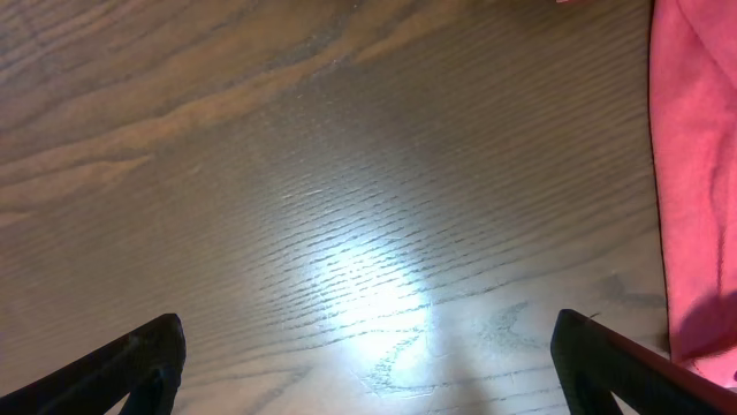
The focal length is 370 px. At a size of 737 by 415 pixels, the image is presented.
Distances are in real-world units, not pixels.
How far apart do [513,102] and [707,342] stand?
202 millimetres

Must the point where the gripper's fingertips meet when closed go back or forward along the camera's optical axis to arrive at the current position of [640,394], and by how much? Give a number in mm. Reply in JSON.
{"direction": "back", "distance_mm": 29}

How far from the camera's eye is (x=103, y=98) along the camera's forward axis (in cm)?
22.8

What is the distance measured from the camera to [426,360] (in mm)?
267

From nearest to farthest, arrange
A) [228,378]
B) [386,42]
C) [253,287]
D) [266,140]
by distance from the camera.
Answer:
1. [386,42]
2. [266,140]
3. [253,287]
4. [228,378]

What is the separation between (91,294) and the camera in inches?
10.77

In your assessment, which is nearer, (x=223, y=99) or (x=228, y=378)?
(x=223, y=99)

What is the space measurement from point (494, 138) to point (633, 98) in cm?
7.7

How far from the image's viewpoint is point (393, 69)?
8.24 inches

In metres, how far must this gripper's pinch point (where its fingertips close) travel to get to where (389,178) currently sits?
0.14

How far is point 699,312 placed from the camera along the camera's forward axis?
9.18 inches

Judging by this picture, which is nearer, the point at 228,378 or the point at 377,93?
the point at 377,93

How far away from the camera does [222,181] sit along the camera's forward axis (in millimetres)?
238

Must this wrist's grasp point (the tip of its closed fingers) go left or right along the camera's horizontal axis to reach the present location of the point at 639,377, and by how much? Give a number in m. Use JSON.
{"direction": "right", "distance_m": 0.049}

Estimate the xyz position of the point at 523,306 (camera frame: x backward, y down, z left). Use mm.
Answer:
(-247, 67, -105)

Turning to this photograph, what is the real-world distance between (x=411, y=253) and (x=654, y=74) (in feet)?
0.54

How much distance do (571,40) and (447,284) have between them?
0.519 feet

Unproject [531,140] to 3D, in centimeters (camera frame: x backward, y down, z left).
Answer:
(-21.5, -3.8, -9.6)

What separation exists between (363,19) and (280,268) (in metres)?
0.16

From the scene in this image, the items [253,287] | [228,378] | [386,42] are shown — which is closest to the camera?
[386,42]

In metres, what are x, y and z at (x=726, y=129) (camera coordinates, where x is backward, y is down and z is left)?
(-0.200, -0.041, -0.195)

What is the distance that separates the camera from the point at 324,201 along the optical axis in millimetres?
237

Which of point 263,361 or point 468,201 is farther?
point 263,361

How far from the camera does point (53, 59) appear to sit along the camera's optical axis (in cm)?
22.2

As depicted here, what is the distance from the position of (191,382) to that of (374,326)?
6.14 inches

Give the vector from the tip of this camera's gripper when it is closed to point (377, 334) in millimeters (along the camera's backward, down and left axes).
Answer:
(-169, 56, -9)

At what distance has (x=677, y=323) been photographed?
23.7 cm
